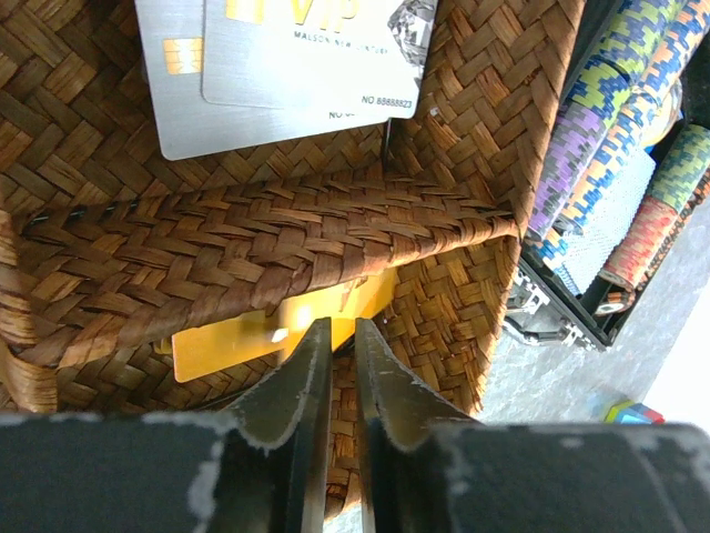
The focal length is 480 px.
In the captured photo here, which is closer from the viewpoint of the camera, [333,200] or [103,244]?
[103,244]

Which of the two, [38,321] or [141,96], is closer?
[38,321]

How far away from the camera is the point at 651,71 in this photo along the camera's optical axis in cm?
27.3

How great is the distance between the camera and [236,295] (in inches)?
4.14

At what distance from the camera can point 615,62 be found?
242mm

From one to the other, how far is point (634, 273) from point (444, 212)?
0.286 metres

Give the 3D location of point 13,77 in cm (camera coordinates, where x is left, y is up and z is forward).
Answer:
(9.0, 5.0, 12.5)

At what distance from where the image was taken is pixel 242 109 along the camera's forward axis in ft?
0.466

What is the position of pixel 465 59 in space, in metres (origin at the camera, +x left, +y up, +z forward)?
(-0.040, 0.075, 0.174)

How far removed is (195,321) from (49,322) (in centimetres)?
2.6

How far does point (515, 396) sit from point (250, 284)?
1.293 ft

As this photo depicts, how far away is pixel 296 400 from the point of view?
8.4 centimetres

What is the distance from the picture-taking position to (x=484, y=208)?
0.178 metres

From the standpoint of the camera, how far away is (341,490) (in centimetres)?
17.3

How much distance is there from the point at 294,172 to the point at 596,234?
0.823ft

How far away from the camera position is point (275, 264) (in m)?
0.121

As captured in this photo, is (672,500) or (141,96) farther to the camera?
(141,96)
